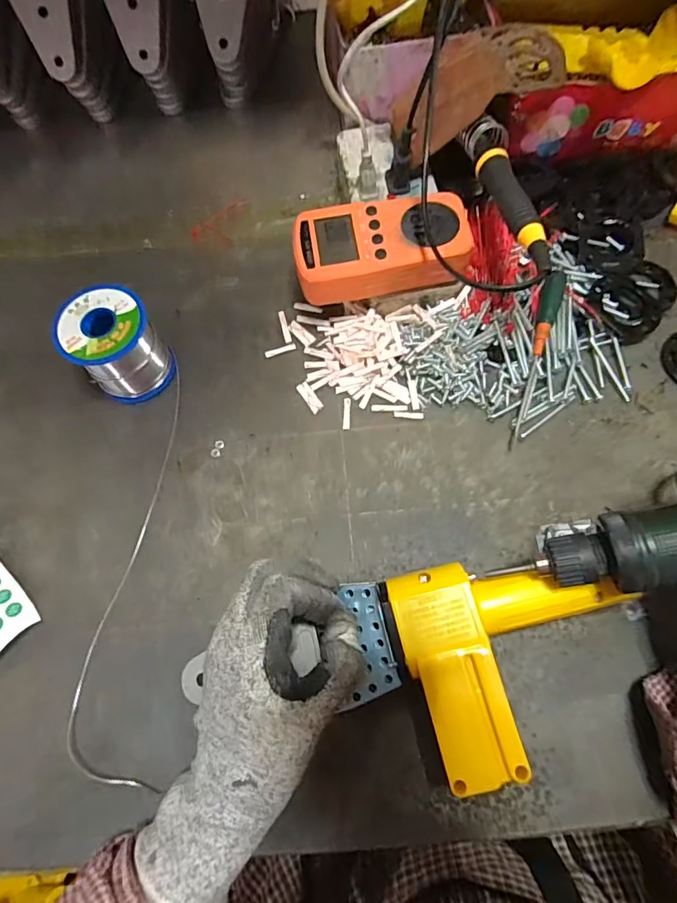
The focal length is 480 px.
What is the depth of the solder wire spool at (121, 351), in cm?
36.9
